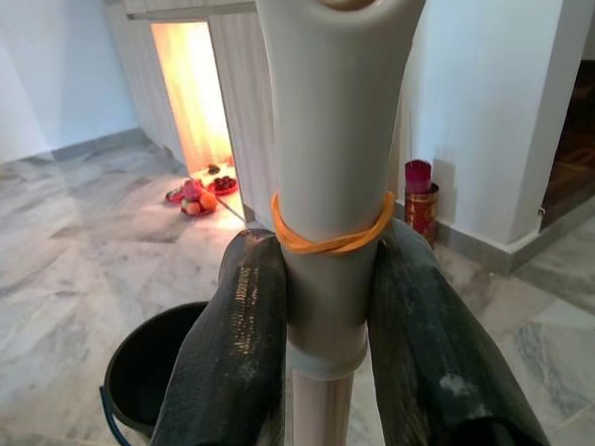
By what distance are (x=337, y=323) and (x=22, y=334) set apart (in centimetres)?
147.3

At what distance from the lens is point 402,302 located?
2.73 inches

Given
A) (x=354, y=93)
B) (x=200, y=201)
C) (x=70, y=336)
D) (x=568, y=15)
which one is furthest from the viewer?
(x=200, y=201)

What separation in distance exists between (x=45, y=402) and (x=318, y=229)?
122.7 centimetres

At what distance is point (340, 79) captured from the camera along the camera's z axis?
60 millimetres

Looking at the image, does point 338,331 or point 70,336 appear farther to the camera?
point 70,336

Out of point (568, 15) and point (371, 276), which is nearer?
point (371, 276)

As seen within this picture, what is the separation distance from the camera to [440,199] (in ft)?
4.399

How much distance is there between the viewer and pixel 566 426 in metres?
0.857

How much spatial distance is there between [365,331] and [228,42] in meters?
1.295

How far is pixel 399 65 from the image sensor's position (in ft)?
0.210

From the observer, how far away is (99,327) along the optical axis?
123.7 cm

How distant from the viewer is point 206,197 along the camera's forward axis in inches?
69.22

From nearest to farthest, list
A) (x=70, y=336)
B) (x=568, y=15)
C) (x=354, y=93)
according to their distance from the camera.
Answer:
(x=354, y=93) → (x=568, y=15) → (x=70, y=336)

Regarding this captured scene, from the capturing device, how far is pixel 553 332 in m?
1.039

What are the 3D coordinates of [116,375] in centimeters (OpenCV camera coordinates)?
(-32.4, 27.4, 73.1)

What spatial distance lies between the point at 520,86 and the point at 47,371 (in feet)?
4.696

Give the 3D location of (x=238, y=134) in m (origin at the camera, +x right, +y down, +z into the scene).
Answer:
(-0.206, -0.307, 1.428)

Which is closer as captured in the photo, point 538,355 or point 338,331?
point 338,331

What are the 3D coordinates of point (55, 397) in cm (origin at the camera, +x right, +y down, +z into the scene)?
(-61.2, 44.2, 103.0)

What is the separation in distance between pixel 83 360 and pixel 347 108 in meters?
1.285

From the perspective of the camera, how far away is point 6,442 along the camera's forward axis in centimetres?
94.3
